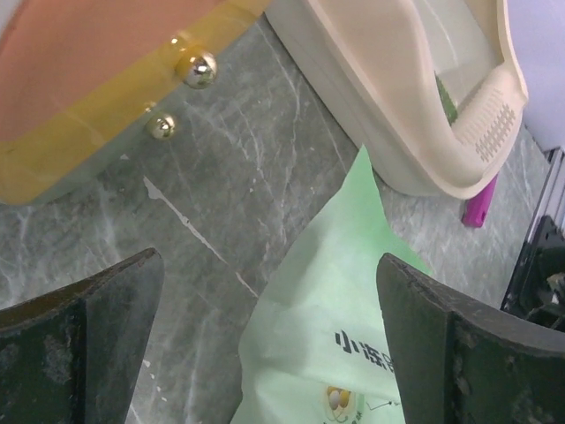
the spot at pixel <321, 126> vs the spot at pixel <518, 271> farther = spot at pixel <518, 271>
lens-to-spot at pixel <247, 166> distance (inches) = 14.6
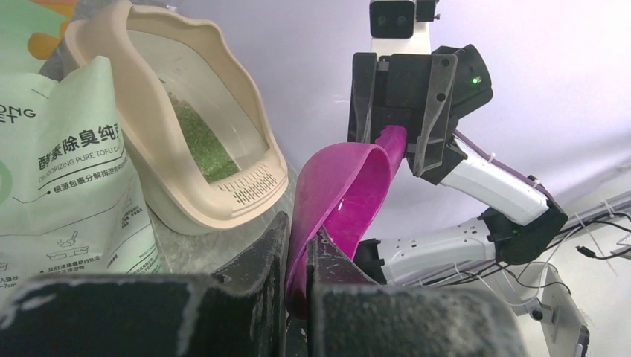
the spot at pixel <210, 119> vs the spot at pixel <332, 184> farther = spot at pixel <210, 119>
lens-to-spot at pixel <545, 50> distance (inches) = 26.0
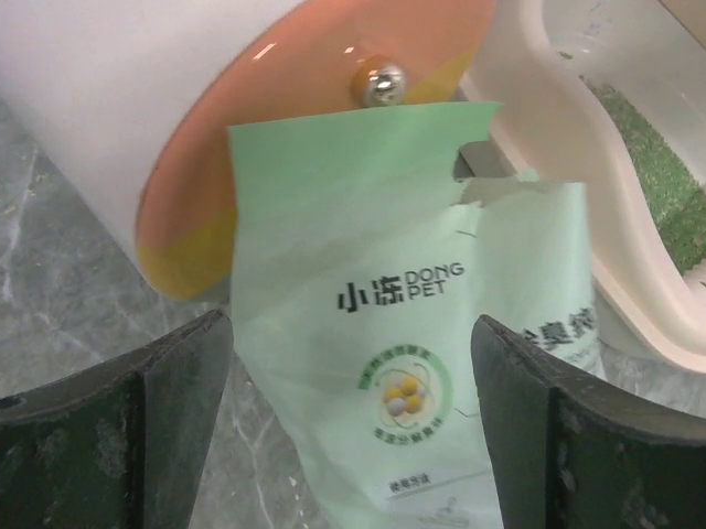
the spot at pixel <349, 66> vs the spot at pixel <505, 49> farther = spot at pixel <505, 49>
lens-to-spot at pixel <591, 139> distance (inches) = 12.2
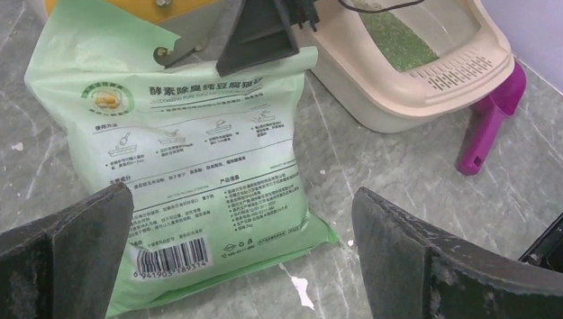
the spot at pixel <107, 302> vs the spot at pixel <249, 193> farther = spot at pixel <249, 193>
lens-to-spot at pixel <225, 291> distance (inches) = 15.7
